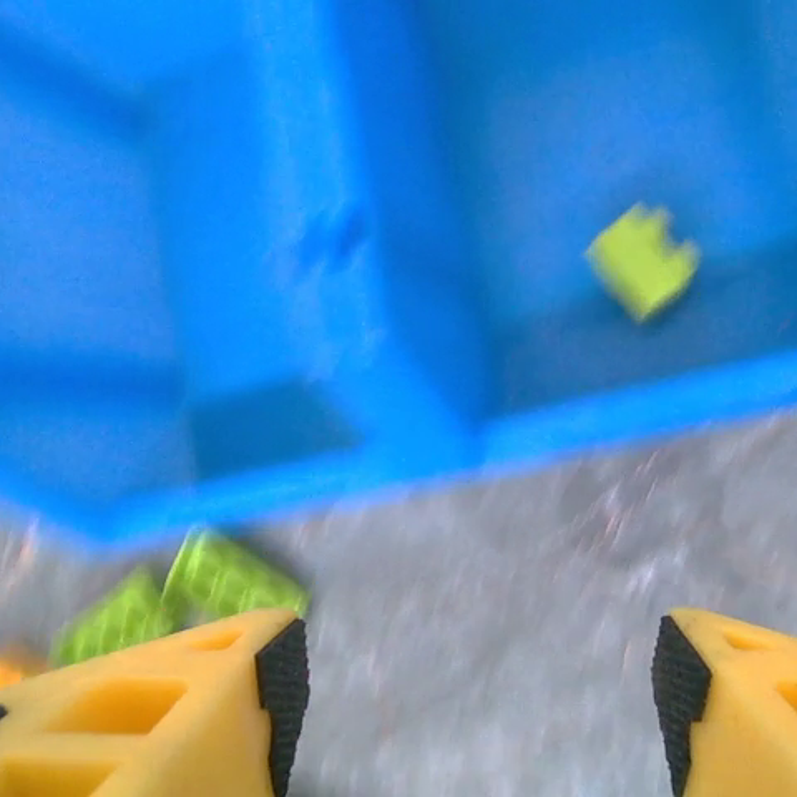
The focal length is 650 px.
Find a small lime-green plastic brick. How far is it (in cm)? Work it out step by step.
Pixel: (643, 269)
Edge pixels: (615, 224), (676, 298)
Span in the image = √((676 − 615)² + (298 − 224)²) = 96 px
Real span ≈ 3.4 cm
Depth = focal length × real span ÷ span in the image = 650 × 3.4 ÷ 96 = 23.0 cm
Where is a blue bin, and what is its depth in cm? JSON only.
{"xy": [263, 241], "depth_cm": 30.1}
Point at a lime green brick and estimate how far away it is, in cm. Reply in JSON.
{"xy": [218, 580], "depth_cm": 28.7}
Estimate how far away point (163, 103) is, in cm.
32.1
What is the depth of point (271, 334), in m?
0.296
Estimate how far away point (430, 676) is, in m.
0.269
